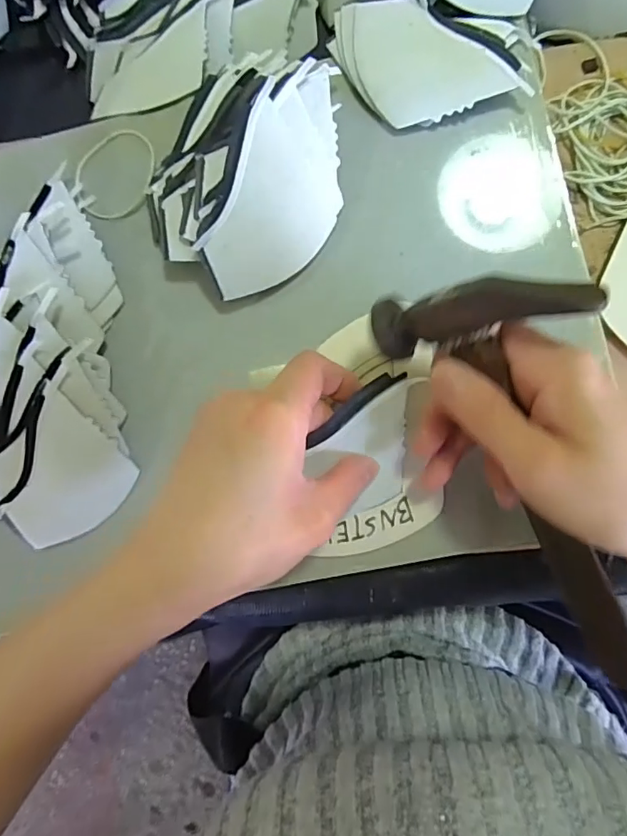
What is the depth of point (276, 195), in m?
0.263
